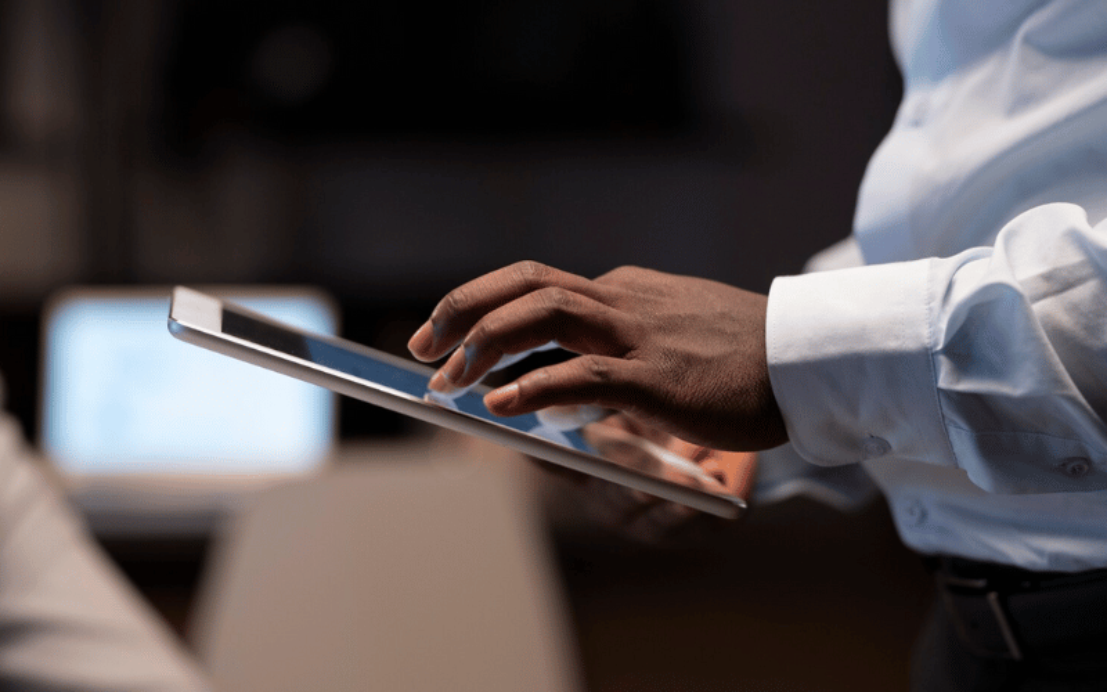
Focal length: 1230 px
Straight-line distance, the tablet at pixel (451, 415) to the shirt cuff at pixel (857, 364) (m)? 0.165 metres.
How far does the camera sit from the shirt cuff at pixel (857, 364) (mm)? 497 millimetres.
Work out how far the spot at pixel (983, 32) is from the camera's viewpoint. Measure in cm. 61.0 centimetres.
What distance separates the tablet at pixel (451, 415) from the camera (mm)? 479 millimetres.
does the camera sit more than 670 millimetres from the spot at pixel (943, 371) No.
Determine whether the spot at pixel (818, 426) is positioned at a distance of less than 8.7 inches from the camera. No.
